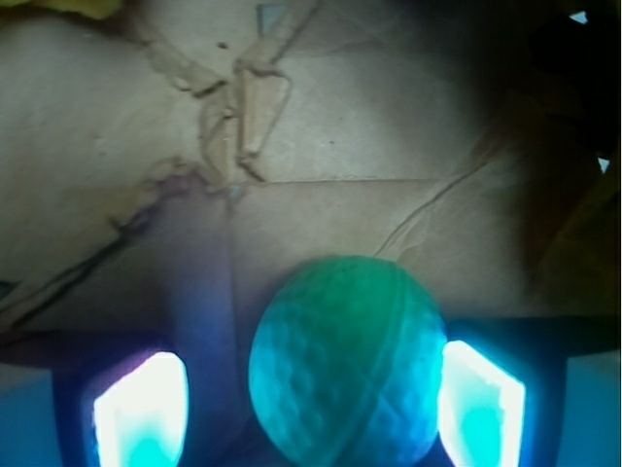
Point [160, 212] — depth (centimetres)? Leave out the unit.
6.5
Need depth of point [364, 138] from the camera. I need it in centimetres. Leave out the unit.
7.2
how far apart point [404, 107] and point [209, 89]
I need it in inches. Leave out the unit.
1.7
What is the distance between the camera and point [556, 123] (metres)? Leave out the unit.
0.076
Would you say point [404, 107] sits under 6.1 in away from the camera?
Yep
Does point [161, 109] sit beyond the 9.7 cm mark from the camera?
Nope
